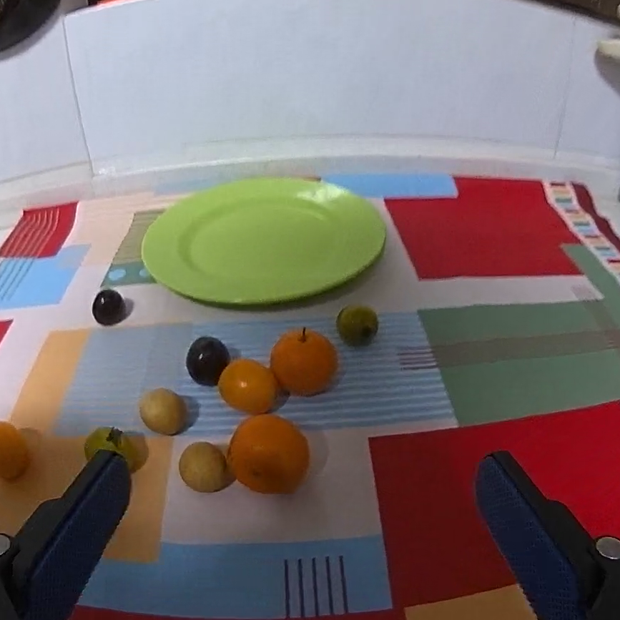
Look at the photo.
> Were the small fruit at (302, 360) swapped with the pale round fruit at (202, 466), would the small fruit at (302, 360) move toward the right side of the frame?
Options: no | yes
no
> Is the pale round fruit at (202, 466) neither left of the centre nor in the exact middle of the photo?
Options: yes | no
no
